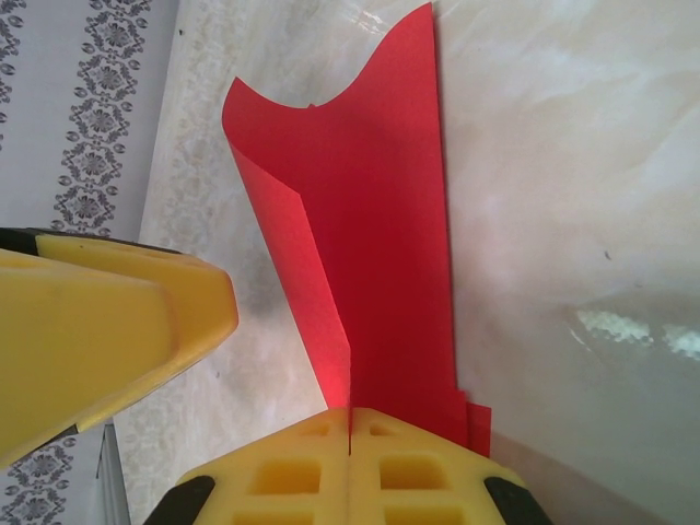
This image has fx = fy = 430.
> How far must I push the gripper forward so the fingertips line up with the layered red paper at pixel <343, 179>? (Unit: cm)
5.3 cm.
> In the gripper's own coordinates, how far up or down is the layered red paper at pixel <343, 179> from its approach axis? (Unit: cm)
Up: 4.1 cm.
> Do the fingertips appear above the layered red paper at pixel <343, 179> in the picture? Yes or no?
No.
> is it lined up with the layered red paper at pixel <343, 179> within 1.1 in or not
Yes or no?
No.
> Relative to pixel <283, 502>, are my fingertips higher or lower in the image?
Higher.
